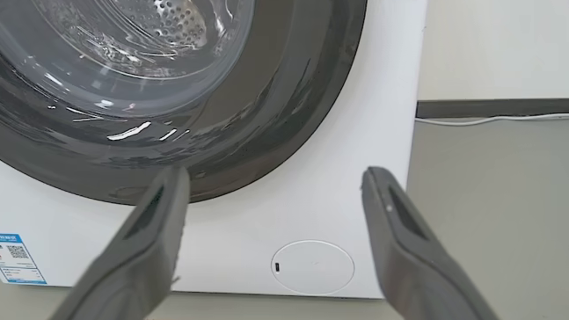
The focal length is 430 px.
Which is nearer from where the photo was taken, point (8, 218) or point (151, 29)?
point (151, 29)

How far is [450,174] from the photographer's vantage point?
2.631 ft

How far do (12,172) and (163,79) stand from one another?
0.249 metres

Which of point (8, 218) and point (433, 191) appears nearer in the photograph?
point (8, 218)

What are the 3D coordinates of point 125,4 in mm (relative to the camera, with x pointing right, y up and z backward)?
(-156, 152, -408)

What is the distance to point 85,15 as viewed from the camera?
421 mm

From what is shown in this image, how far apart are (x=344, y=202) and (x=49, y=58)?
1.170 ft

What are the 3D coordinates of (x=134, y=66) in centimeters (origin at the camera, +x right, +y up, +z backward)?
(-15.6, 9.8, -44.0)

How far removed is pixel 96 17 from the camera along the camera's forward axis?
422 millimetres

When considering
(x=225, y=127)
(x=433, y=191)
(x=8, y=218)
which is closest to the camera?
(x=225, y=127)

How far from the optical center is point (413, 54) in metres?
0.396

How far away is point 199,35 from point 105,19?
10.2 cm

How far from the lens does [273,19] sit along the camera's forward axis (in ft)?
1.127

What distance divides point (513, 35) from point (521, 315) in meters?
0.540

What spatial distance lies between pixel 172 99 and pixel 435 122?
0.689m

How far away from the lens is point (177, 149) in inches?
17.45

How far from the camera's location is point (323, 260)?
0.562 metres

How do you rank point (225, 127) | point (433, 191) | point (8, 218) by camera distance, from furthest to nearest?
point (433, 191) > point (8, 218) > point (225, 127)

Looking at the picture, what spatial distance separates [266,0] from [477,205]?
55.1 centimetres

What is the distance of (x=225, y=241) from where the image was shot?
1.829ft

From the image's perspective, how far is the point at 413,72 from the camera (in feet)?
1.334

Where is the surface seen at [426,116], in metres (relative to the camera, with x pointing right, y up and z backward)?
(0.310, 0.098, -0.964)

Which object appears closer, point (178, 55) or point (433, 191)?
point (178, 55)
